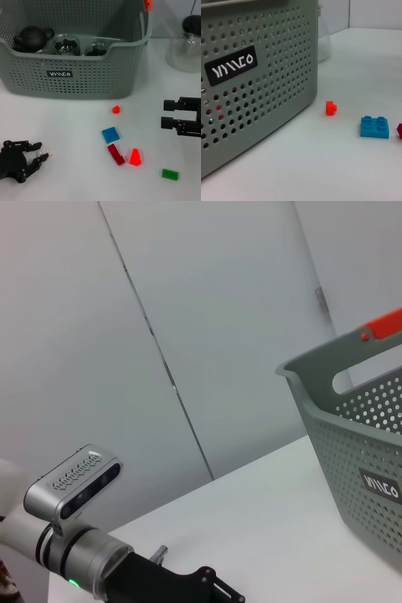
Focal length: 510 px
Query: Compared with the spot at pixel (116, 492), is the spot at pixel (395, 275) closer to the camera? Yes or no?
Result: yes
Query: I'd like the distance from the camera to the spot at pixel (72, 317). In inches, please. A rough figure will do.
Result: roughly 34 inches
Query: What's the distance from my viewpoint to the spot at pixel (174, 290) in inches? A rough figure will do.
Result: roughly 34 inches
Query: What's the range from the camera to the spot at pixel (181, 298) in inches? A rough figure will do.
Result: roughly 34 inches
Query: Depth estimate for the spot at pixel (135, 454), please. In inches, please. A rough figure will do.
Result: roughly 36 inches
